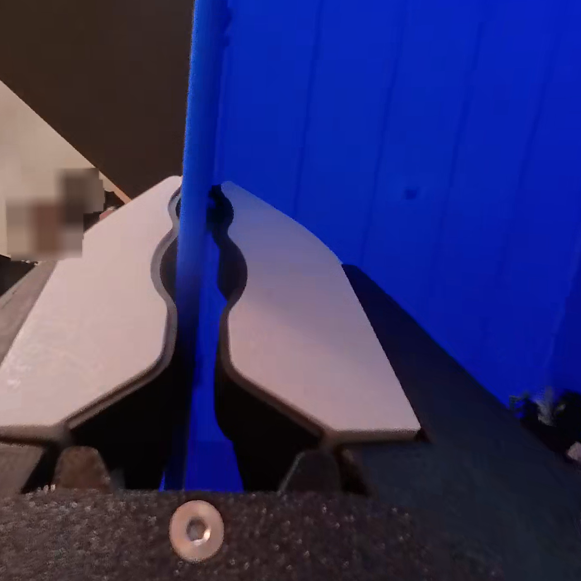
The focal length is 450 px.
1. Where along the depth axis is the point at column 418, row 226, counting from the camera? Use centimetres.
~21.9 cm
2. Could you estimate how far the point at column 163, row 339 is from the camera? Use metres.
~0.076 m
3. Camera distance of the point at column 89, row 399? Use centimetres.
~6.5 cm
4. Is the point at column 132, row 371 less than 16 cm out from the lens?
Yes
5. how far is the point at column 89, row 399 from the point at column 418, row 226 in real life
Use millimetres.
~182 mm
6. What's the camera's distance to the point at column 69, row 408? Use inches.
~2.5 in
